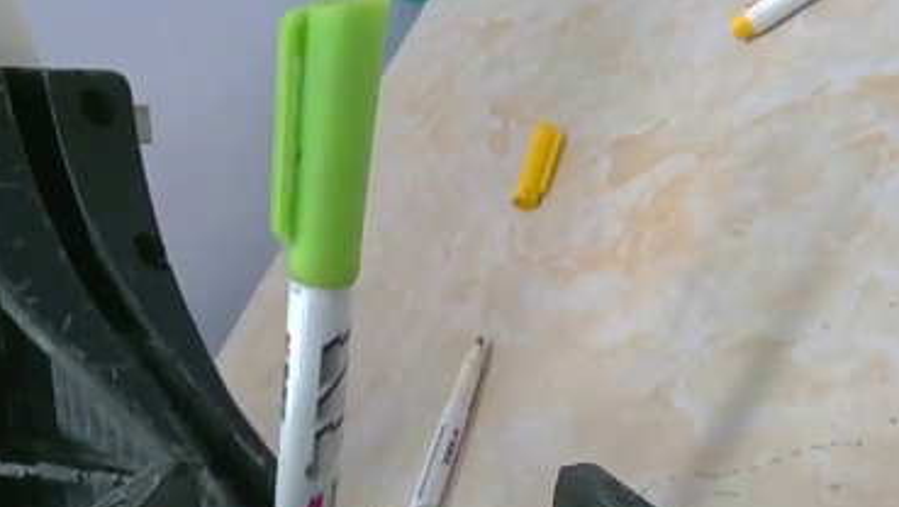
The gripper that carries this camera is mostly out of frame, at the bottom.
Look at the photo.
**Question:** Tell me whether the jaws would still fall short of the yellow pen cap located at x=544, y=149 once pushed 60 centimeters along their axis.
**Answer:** Nope

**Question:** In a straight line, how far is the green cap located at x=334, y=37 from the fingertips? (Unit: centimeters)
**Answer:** 6.9 centimeters

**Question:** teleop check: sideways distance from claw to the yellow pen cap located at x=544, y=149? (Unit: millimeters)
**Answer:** 67 millimeters to the right

